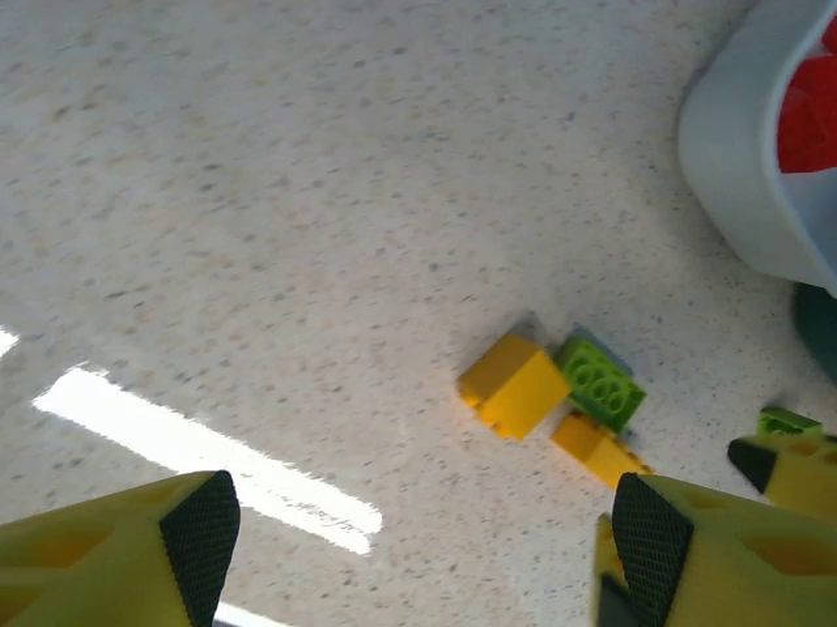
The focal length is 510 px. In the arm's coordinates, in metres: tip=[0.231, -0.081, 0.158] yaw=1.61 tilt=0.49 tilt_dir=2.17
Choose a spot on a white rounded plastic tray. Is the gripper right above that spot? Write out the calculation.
White rounded plastic tray: pixel (774, 216)
Going straight down, the gripper lands at: (290, 322)
Gap right in the image ≈ 0.222 m
Gap up in the image ≈ 0.046 m
Image right, in the arm's axes = (cos(yaw), sin(yaw)) = (cos(1.61), sin(1.61)) = (-0.039, 0.999)
Image up, in the arm's axes = (-sin(yaw), cos(yaw)) = (-0.999, -0.039)
Move = gap right × image right + gap up × image up = 0.222 × (-0.039, 0.999) + 0.046 × (-0.999, -0.039) = (-0.055, 0.220) m
Target = tip + move = (0.231, -0.081) + (-0.055, 0.220) = (0.176, 0.139) m
Distance to move = √((-0.055)² + 0.220²) = 0.227 m
Lined up (within 0.02 m)? 0.227 ≥ 0.02, so no
